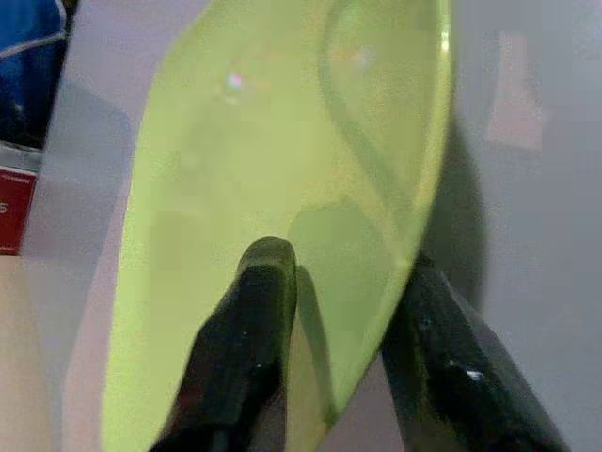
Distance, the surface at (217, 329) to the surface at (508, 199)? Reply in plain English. As the crow flies, the surface at (217, 329) to the surface at (508, 199) is 7.2 cm.
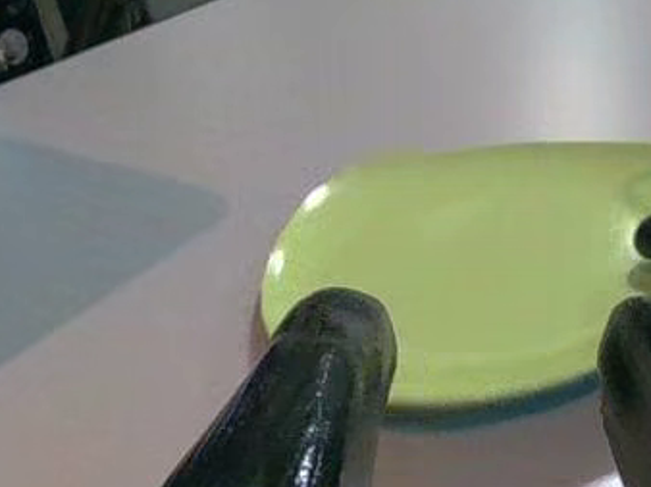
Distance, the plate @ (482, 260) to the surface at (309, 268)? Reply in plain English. As the crow flies, the plate @ (482, 260) to the surface at (309, 268) is 8.1 cm.
